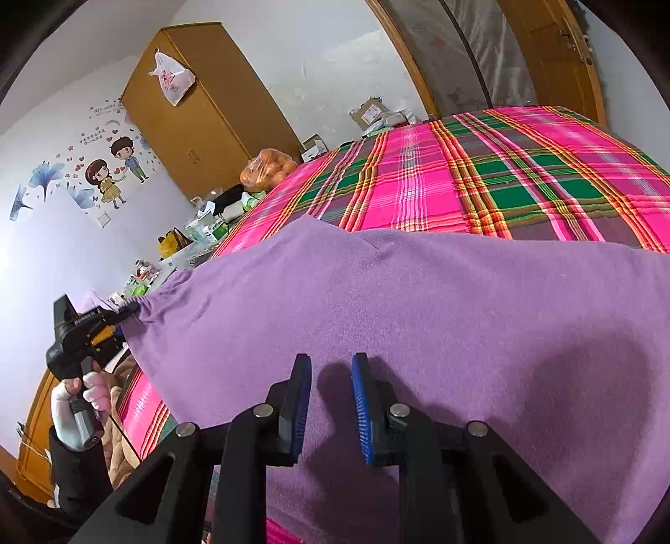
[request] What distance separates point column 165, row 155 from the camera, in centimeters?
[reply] I'd say 141.9 cm.
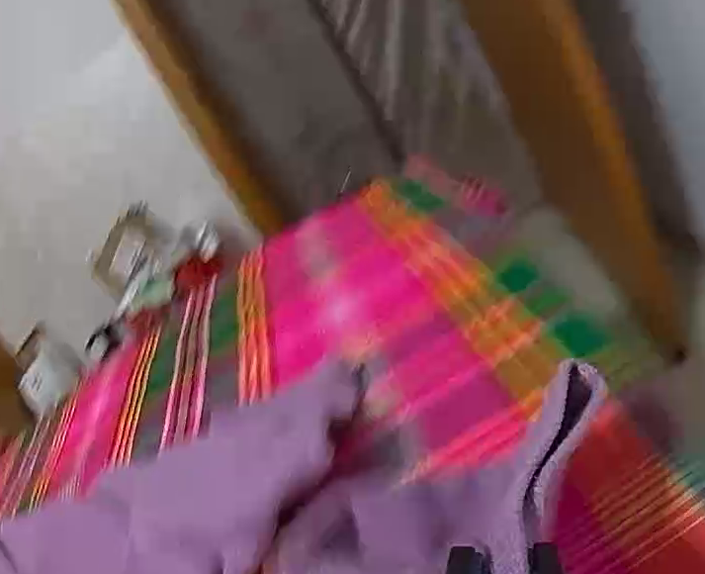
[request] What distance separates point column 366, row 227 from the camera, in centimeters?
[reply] I'd say 55.0 cm.
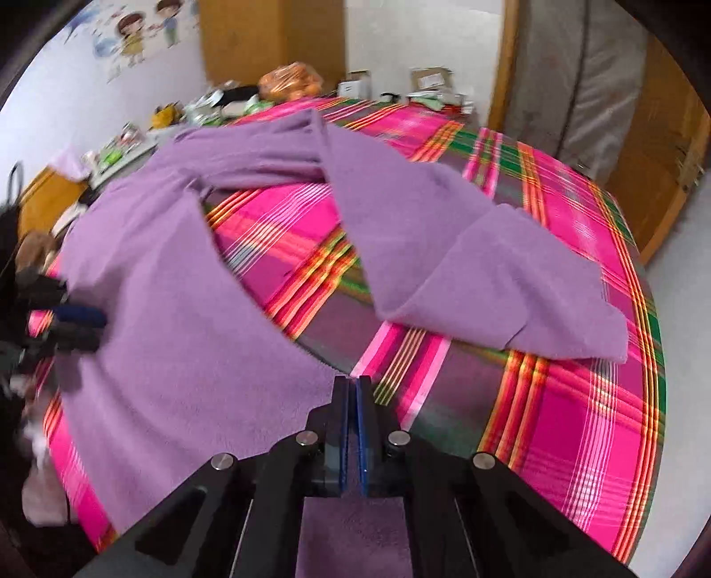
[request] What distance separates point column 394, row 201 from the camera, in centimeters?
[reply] I'd say 20.1 cm.
